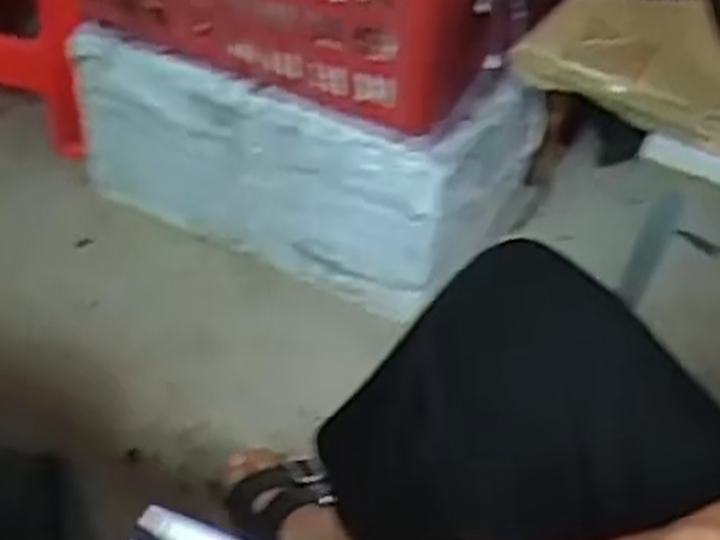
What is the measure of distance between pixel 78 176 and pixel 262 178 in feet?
0.98

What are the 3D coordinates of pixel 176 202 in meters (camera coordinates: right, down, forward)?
(-0.219, -0.081, 1.225)

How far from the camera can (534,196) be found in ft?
4.41

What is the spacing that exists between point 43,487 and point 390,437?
25.3cm

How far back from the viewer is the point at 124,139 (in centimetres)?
120.1

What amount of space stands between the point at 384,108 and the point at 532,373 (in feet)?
1.70

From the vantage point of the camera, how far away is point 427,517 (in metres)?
0.69

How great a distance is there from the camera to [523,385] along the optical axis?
1.961 ft

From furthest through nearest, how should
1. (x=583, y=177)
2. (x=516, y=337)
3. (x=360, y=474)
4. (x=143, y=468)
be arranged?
(x=583, y=177), (x=143, y=468), (x=360, y=474), (x=516, y=337)

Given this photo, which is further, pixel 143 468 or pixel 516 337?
pixel 143 468

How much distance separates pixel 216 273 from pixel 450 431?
665mm

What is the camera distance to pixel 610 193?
4.441ft

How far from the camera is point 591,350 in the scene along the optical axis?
23.15 inches

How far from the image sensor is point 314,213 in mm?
1148

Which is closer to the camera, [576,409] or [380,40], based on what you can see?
[576,409]

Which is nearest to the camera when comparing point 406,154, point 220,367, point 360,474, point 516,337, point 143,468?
point 516,337

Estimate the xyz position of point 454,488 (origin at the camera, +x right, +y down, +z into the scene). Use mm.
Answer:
(60, 138, 648)

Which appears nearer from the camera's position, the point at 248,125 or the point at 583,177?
the point at 248,125

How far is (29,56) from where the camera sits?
1.25m

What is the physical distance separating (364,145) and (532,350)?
1.666 ft

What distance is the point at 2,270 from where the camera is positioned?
3.867 feet

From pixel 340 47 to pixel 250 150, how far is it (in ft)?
0.63

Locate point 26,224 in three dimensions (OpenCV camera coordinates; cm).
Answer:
(-39.7, -5.5, 122.1)
